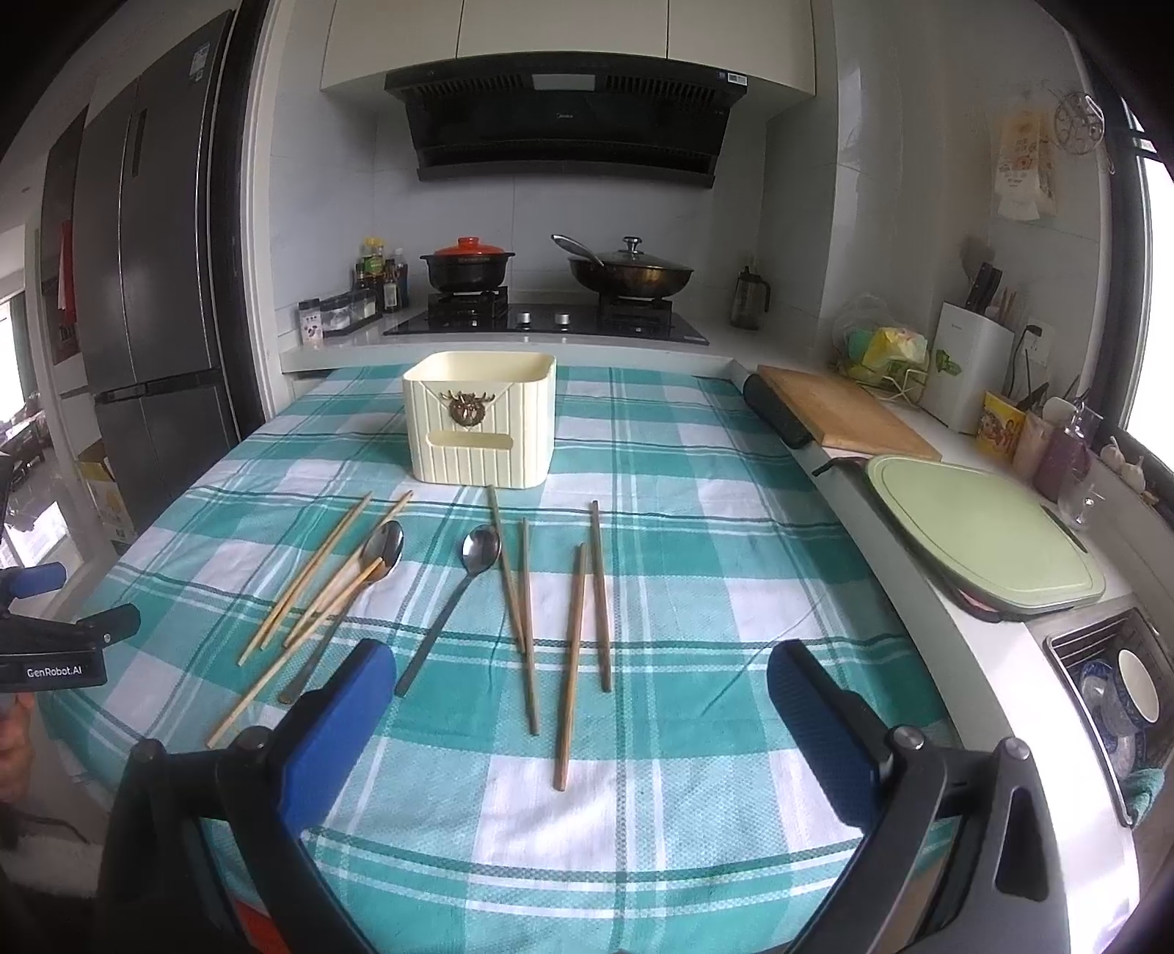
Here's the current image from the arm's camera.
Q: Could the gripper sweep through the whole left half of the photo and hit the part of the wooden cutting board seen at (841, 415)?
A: no
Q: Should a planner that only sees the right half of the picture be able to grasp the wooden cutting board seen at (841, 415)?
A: yes
